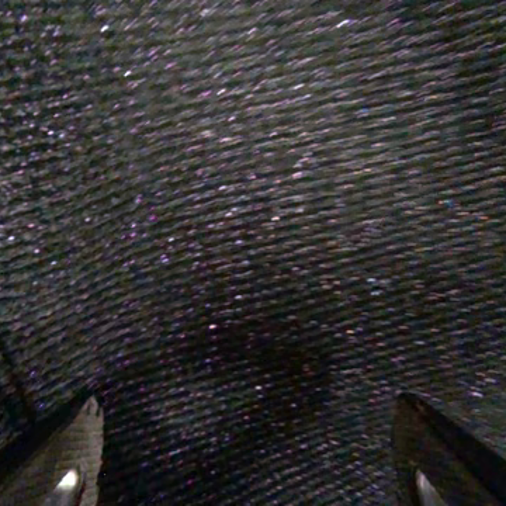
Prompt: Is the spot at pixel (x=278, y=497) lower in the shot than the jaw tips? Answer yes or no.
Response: yes

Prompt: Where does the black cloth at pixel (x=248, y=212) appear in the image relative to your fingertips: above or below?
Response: above

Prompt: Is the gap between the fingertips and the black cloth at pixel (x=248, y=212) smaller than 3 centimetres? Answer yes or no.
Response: no

